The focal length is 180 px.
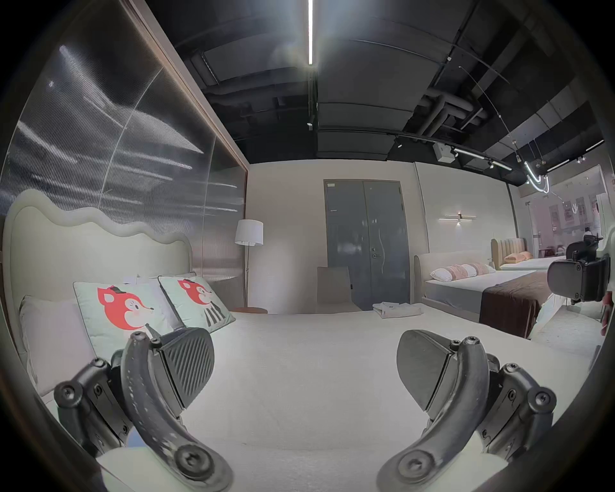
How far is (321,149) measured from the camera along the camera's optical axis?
286.8cm

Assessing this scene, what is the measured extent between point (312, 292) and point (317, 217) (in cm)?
121.9

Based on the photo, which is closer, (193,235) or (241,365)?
(241,365)

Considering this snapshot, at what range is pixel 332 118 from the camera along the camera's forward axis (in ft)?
6.819

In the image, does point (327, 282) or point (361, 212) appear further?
point (361, 212)

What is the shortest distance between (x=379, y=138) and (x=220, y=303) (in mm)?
3036

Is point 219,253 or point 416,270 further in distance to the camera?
point 416,270

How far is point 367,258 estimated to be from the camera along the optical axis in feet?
9.552

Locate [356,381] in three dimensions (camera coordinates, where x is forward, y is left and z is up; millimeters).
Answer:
(456, -151, -425)

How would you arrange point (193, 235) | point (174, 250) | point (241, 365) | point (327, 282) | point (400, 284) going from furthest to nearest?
1. point (400, 284)
2. point (327, 282)
3. point (193, 235)
4. point (174, 250)
5. point (241, 365)

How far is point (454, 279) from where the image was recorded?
215.7 cm

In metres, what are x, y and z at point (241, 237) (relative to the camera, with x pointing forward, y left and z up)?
(2.181, 0.835, 0.098)

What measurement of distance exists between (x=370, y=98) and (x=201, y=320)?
2681 millimetres

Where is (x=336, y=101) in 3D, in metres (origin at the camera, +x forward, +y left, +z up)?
(1.745, -0.349, 1.761)

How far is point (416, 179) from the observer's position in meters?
3.041

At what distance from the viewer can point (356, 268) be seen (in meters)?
2.895

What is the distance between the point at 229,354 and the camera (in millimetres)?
639

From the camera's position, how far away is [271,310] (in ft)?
9.126

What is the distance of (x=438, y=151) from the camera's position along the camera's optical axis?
9.631 ft

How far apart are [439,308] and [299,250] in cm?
233.0

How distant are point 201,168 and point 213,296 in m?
1.473

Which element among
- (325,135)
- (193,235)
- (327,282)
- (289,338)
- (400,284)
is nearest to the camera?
(289,338)

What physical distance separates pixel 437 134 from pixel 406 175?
1554 mm
